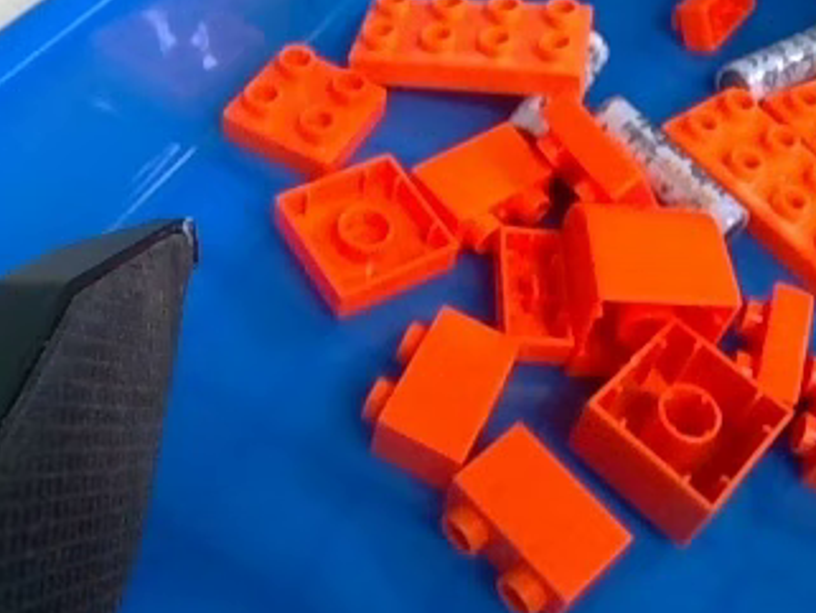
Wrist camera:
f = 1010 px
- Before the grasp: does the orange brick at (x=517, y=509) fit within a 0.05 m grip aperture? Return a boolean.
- True
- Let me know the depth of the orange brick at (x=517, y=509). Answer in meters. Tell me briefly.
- Its depth is about 0.184 m.
